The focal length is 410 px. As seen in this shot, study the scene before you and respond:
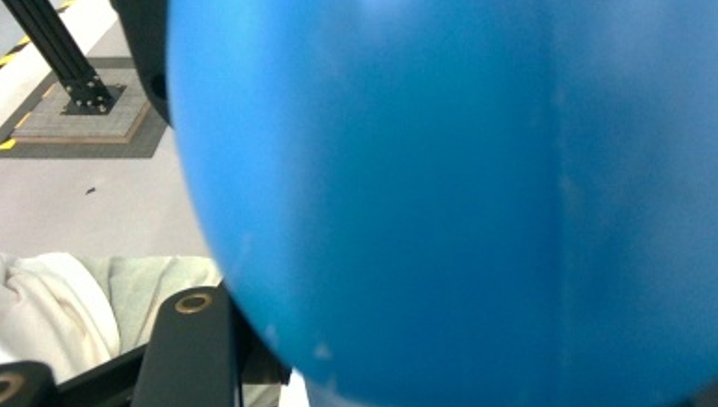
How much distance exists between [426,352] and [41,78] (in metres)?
2.388

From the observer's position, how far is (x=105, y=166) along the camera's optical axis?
1469mm

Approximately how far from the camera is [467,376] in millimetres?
58

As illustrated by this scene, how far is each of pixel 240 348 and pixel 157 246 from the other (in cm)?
128.4

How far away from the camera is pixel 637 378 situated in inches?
2.32

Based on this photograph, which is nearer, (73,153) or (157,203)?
(157,203)

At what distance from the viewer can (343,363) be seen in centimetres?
6.2

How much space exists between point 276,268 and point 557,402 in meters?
0.047

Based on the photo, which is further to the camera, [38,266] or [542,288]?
[38,266]

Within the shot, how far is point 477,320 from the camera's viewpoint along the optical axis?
5.3 cm

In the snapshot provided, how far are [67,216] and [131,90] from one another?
0.699 m

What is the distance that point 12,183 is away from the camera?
1.436 m

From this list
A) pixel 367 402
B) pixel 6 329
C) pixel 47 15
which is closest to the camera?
pixel 367 402

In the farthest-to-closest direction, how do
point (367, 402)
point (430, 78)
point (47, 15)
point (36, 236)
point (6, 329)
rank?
point (47, 15) > point (36, 236) > point (6, 329) > point (367, 402) > point (430, 78)

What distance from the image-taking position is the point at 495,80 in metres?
0.042

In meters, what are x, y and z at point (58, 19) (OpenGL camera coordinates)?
(-1.087, 0.667, -1.491)

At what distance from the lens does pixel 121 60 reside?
6.449ft

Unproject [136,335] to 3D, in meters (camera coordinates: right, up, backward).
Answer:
(-0.213, -0.127, -0.391)

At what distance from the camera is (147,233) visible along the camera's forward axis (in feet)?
4.118

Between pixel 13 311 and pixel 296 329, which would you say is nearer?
pixel 296 329

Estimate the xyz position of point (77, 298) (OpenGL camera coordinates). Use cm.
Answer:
(-25.8, -8.7, -37.5)

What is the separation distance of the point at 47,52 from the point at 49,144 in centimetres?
33.3

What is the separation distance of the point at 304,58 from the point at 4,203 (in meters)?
1.772
